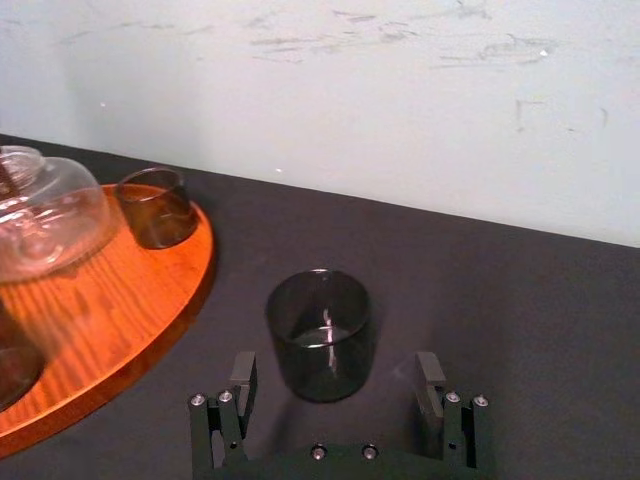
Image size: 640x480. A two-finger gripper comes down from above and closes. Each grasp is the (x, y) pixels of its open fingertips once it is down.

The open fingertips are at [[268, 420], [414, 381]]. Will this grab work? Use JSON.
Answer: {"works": false, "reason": "slips"}

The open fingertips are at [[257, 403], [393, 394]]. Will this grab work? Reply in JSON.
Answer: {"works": false, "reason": "slips"}

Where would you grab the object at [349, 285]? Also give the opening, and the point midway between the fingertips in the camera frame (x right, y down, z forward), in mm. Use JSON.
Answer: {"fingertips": [[255, 344], [386, 327]], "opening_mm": 86, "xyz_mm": [-1, 59, 256]}

